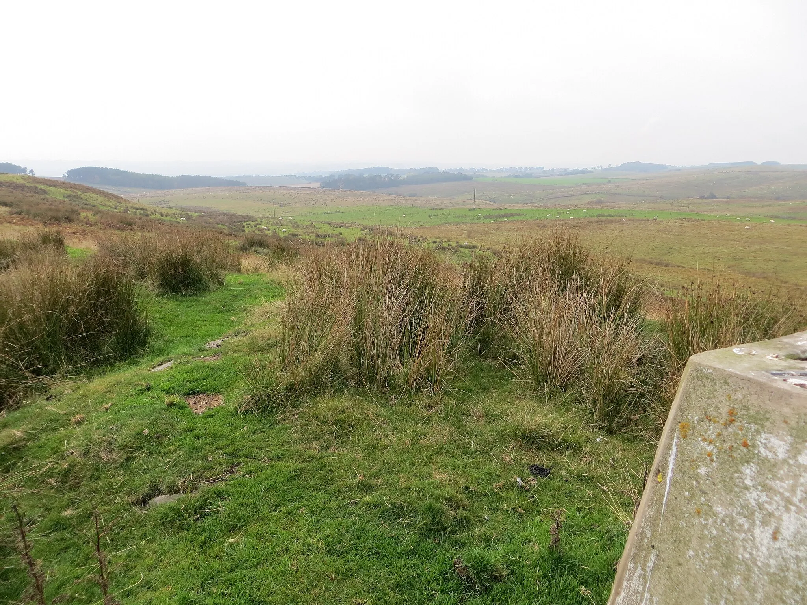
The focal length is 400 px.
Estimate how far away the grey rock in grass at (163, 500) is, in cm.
286.9
